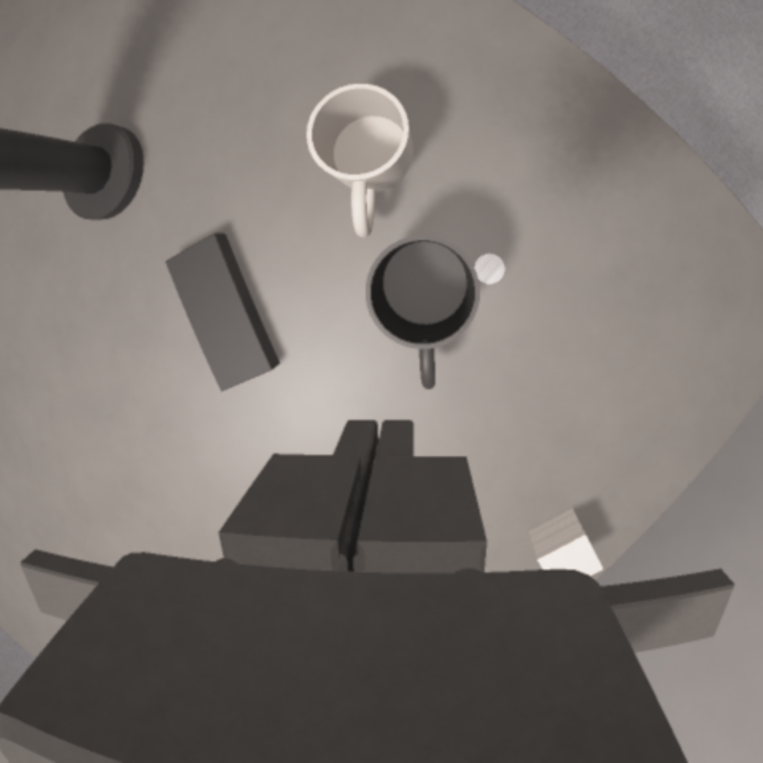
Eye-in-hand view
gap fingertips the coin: 0.26 m
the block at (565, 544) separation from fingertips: 0.31 m
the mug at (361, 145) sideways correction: Left 0.03 m
